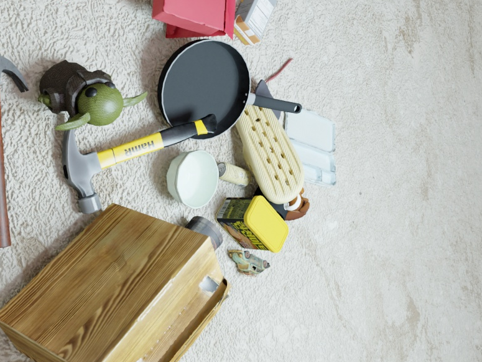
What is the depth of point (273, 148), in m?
1.240
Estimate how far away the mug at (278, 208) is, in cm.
129.4
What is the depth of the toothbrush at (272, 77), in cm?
137.5
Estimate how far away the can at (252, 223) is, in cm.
124.0
